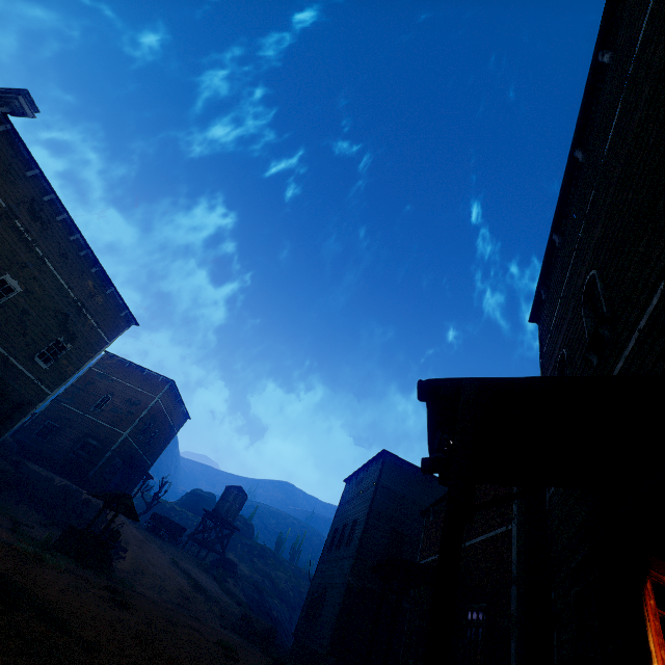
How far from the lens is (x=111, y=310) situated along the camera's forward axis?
2034 cm

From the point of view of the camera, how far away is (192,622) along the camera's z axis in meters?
11.0

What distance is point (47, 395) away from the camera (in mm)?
17984

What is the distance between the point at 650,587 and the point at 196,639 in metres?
9.92

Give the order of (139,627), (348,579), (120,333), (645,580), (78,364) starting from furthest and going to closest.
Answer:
1. (120,333)
2. (78,364)
3. (348,579)
4. (139,627)
5. (645,580)

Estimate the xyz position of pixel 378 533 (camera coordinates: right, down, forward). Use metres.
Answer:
(2.59, 11.27, 18.64)

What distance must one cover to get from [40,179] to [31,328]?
23.5ft

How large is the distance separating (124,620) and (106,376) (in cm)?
3169

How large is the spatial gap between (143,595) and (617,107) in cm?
1888

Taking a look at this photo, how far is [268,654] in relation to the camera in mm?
14188

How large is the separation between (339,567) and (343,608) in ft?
9.92

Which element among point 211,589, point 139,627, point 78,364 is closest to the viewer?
point 139,627

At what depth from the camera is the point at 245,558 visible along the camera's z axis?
40.9m

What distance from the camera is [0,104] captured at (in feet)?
46.1

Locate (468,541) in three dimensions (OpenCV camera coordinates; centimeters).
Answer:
(433, 669, 1062)

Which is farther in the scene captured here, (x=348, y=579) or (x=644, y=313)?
(x=348, y=579)

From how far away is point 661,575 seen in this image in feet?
12.4

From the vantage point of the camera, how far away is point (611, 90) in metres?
6.15

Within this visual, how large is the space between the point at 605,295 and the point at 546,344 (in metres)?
4.53

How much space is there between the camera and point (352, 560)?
17.8 m

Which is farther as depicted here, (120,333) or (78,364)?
(120,333)

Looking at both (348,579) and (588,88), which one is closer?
(588,88)

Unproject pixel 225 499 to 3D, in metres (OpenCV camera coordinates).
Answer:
(-10.36, 16.22, 32.34)
